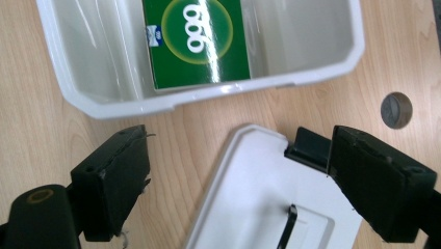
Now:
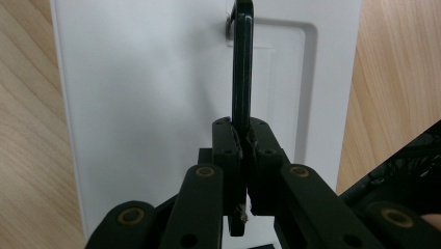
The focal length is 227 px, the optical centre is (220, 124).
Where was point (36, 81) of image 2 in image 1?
[180, 200]
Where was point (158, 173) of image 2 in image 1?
out of view
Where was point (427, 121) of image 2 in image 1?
out of view
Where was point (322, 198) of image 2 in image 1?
on the gripper
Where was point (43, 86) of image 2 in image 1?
[182, 203]
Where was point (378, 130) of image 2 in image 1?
out of view
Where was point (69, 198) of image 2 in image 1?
out of view
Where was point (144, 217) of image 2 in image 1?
on the gripper
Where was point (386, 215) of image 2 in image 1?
on the gripper
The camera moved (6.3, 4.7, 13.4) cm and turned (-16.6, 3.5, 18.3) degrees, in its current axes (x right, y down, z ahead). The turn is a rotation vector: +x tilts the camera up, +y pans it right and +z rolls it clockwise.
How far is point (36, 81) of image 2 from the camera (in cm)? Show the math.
In image 1: (180, 200)
Lens distortion: small
With the camera's turn undone = (180, 200) rotated by (16.6, -3.5, -18.3) degrees = (183, 143)
Parallax in x = 183 − 36 = 147 px
Pixels from centre = 183 − 220 = -37 px
Depth = (focal length × move right − pixels from centre × move ahead) ÷ parallax = (227 × 6.3 − (-37) × 13.4) ÷ 147 = (1430.1 − (-495.8)) ÷ 147 = 1925.9 ÷ 147 = 13.1 cm
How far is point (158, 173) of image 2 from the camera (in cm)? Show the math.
In image 1: out of view, so can't triangulate
Depth by eye ≈ 16.1 cm
